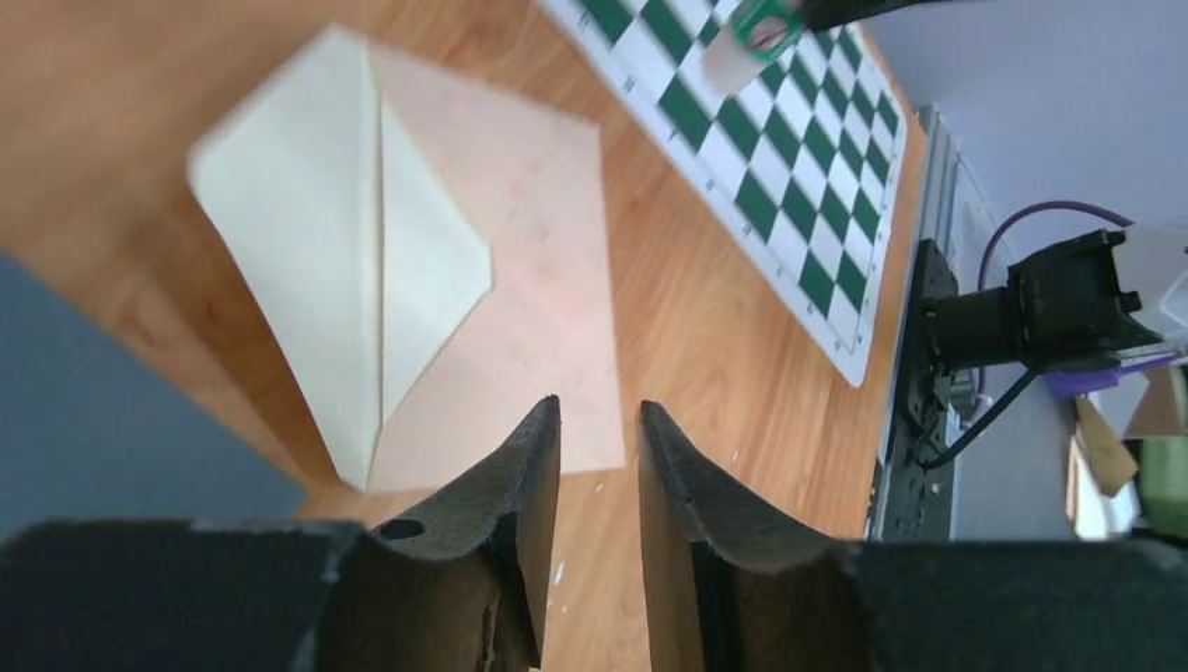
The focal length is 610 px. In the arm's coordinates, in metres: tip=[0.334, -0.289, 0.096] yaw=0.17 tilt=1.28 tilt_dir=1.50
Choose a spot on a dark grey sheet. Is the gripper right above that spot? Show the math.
Dark grey sheet: at (83, 406)
Where the gripper would land: (450, 447)
Error right in the image: about -0.101 m
Error up in the image: about 0.001 m
Image right, in the arm's axes = (cos(yaw), sin(yaw)) = (cos(0.17), sin(0.17)) = (0.986, 0.169)
Image up, in the arm's axes = (-sin(yaw), cos(yaw)) = (-0.169, 0.986)
Move = error right * image right + error up * image up = -0.101 * (0.986, 0.169) + 0.001 * (-0.169, 0.986) = (-0.100, -0.016) m
Target = tip + move = (0.334, -0.289) + (-0.100, -0.016) = (0.234, -0.305) m
Distance to move = sqrt((-0.100)^2 + (-0.016)^2) = 0.101 m
Lined up (within 0.02 m)? 0.101 >= 0.02, so no
